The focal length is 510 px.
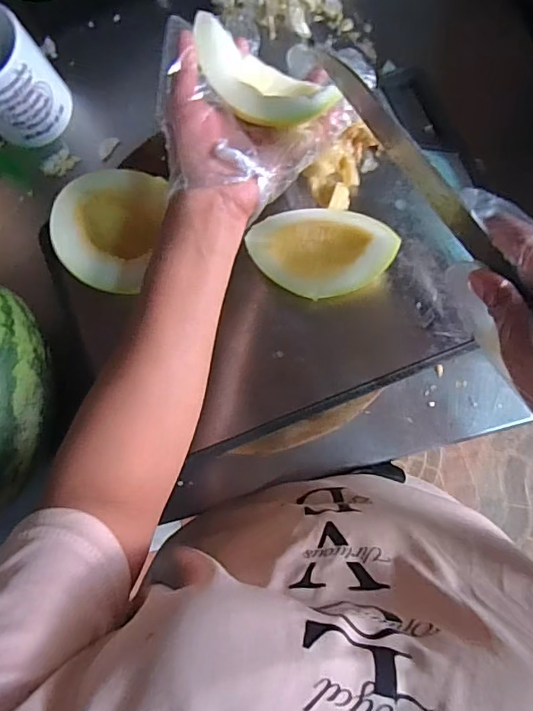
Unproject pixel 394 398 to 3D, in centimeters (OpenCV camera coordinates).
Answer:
(10.8, 3.6, 43.2)

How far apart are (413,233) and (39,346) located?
0.305 m

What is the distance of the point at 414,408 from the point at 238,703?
0.298 metres

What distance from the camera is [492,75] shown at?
0.485 m

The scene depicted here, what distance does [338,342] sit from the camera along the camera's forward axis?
0.477 meters

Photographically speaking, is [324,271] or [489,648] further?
[324,271]

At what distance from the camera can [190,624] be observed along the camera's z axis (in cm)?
19.8

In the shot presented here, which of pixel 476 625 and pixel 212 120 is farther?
pixel 212 120

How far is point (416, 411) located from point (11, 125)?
1.420 feet

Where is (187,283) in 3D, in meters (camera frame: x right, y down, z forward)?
(-0.050, -0.046, 0.319)

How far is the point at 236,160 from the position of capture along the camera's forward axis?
0.311m

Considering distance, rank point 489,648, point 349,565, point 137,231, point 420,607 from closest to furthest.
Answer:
point 489,648
point 420,607
point 349,565
point 137,231

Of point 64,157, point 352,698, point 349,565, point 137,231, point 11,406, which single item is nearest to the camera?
point 352,698

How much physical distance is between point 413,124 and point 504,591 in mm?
342

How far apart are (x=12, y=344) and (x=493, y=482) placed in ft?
3.749

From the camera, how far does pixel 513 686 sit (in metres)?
0.195

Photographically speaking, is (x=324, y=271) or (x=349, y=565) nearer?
(x=349, y=565)

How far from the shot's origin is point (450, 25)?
0.483 metres

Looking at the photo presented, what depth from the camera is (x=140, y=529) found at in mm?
318

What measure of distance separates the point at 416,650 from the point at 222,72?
0.345 metres

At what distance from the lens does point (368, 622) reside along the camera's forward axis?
226 millimetres

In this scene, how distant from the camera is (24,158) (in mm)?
477

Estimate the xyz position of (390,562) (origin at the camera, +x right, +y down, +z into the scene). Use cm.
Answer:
(7.0, 11.8, 29.5)
